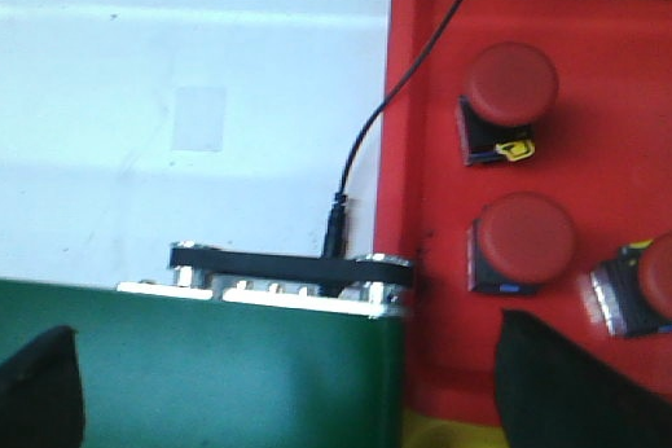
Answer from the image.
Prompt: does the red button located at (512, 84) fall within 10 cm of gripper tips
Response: No

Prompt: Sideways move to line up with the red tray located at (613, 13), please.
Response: Right 17 cm

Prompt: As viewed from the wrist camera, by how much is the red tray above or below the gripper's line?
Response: Up 4 cm

